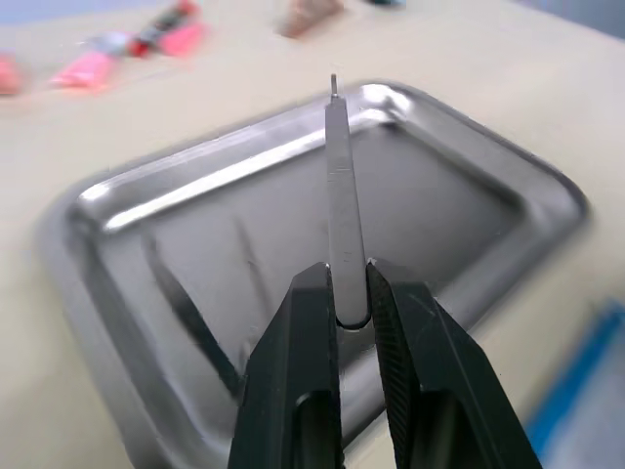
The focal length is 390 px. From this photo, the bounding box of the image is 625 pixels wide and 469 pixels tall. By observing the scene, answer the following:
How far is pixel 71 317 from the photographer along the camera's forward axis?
0.632 feet

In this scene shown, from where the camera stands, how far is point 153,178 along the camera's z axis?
0.26 metres

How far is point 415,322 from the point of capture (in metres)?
0.07

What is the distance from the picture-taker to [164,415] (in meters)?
0.16

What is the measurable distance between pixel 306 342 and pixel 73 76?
1.442 feet

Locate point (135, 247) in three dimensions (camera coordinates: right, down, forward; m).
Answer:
(-0.109, 0.008, 0.238)

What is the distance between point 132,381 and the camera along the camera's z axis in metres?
0.17

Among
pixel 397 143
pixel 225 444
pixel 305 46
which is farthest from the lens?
pixel 305 46

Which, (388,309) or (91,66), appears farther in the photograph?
(91,66)

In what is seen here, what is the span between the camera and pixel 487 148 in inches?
12.30

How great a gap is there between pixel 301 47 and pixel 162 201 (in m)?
0.30

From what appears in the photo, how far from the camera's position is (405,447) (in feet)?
0.22

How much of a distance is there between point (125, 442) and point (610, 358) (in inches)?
9.42

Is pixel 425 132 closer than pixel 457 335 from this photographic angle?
No

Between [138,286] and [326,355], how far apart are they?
184 mm

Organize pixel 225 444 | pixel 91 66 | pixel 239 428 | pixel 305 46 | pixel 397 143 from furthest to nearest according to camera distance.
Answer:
pixel 305 46
pixel 91 66
pixel 397 143
pixel 225 444
pixel 239 428

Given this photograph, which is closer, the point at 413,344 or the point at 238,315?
the point at 413,344

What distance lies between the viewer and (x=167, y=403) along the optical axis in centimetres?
17.0

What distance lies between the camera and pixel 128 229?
0.789 feet

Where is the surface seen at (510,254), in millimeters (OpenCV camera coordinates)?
(128, 13, 248)

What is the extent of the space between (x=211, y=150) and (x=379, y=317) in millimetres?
225

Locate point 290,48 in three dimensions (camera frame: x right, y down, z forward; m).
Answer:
(-0.025, -0.220, 0.455)

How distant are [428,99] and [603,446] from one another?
10.88 inches
